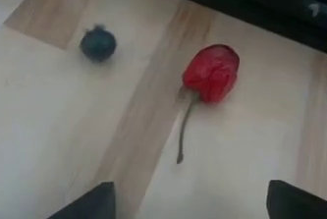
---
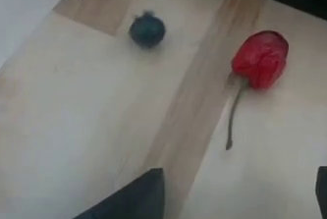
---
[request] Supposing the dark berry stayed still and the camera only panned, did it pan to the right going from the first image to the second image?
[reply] No
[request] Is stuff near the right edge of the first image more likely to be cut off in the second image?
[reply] Yes
